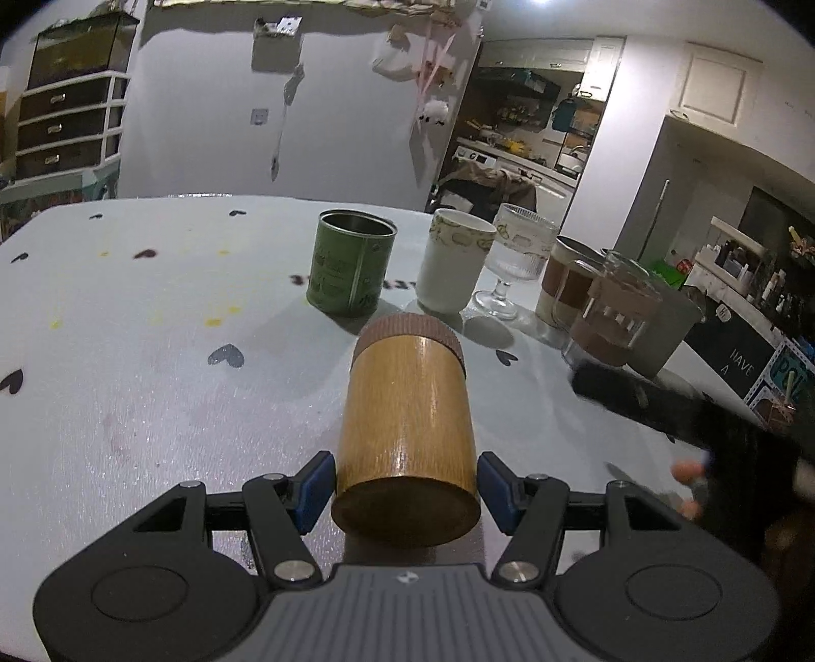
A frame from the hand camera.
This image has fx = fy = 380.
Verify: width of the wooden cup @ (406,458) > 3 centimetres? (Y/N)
Y.
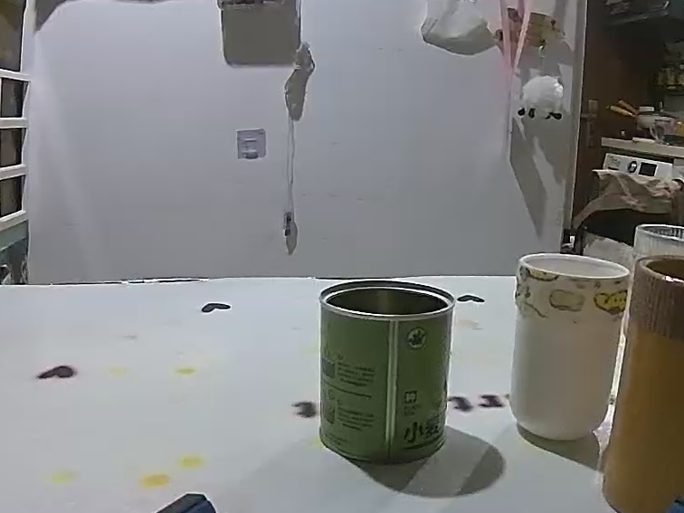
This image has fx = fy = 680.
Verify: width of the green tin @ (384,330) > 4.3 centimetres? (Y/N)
Y.
